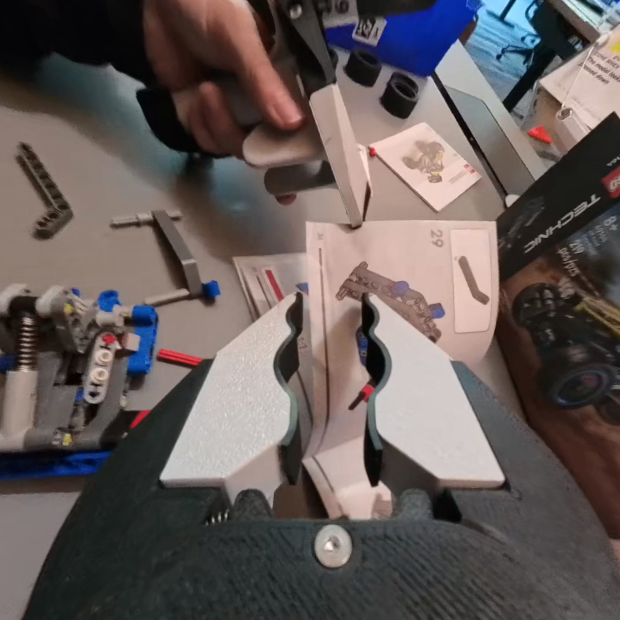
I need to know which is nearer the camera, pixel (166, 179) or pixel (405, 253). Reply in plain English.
Weighing pixel (166, 179) against pixel (405, 253) for camera distance, the nearer is pixel (405, 253).

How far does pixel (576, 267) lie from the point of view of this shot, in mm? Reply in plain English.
The depth of pixel (576, 267) is 213 mm.

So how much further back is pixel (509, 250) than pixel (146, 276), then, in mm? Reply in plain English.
Pixel (509, 250) sits deeper in the scene than pixel (146, 276), by 76 mm.

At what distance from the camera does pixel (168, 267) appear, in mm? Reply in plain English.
Pixel (168, 267) appears at a camera distance of 204 mm.

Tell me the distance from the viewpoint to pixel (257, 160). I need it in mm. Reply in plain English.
Pixel (257, 160) is at a depth of 174 mm.

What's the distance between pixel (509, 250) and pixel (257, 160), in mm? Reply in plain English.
In the real scene, pixel (509, 250) and pixel (257, 160) are separated by 228 mm, point to point.

